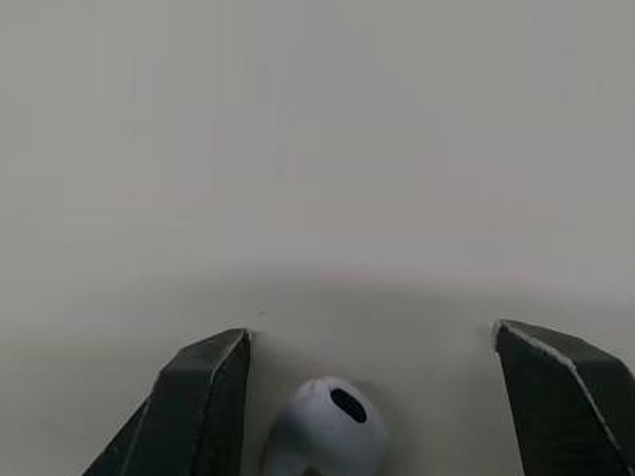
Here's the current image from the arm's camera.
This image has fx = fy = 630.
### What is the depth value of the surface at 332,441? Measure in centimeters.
about 9.4 centimeters

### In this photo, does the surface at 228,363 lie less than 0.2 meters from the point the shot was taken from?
yes

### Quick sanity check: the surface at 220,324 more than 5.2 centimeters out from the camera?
yes

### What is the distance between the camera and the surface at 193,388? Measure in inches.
about 3.0 inches

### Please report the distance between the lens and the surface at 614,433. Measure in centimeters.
about 6.5 centimeters

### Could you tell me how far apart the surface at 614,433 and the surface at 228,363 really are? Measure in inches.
about 2.1 inches

